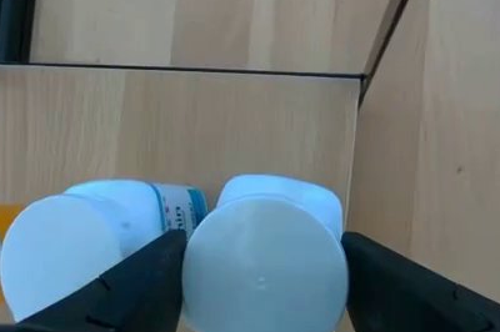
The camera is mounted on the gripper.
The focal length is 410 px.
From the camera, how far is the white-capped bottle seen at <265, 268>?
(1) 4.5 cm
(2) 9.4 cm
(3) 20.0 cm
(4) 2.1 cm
2
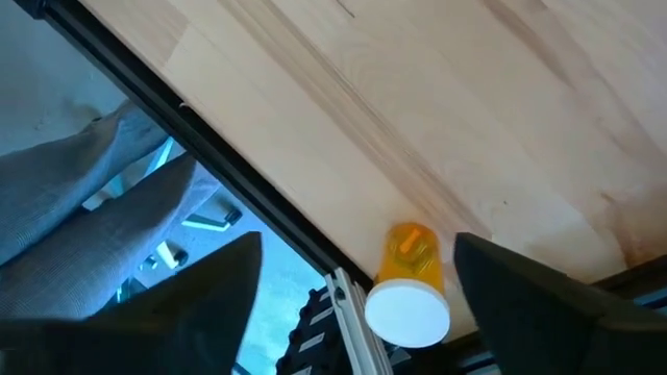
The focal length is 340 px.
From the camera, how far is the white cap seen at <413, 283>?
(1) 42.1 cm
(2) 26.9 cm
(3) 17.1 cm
3
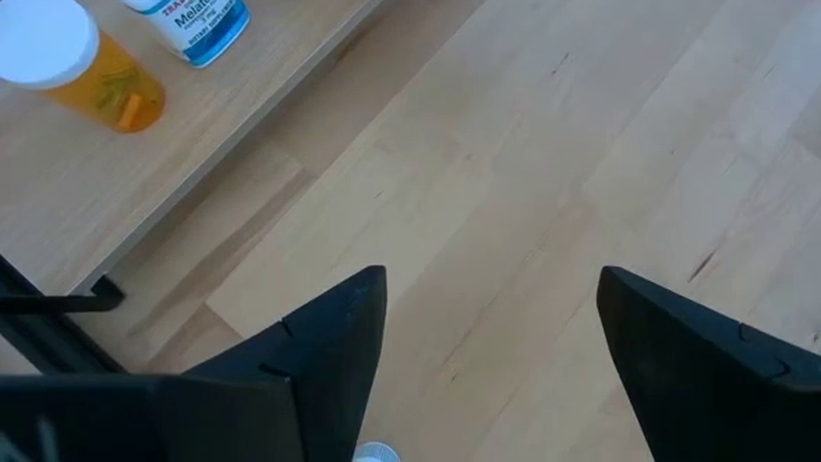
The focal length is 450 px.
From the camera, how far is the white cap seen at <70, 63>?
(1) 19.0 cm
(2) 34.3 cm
1
